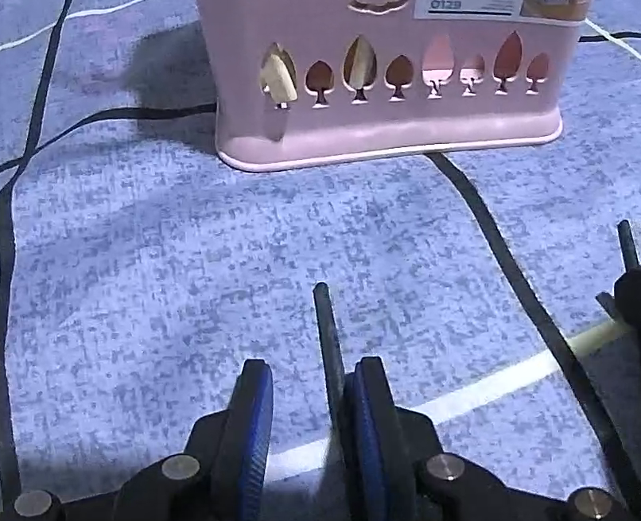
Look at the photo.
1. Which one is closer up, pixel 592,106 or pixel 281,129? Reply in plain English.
Should be pixel 281,129.
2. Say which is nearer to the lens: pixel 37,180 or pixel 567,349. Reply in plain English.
Pixel 567,349, I think.
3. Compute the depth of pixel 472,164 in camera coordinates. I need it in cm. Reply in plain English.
It's 17 cm away.
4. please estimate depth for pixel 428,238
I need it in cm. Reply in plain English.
15 cm.
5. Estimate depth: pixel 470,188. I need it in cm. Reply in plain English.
Around 17 cm.
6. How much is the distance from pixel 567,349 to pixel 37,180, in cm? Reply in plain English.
That's roughly 20 cm.
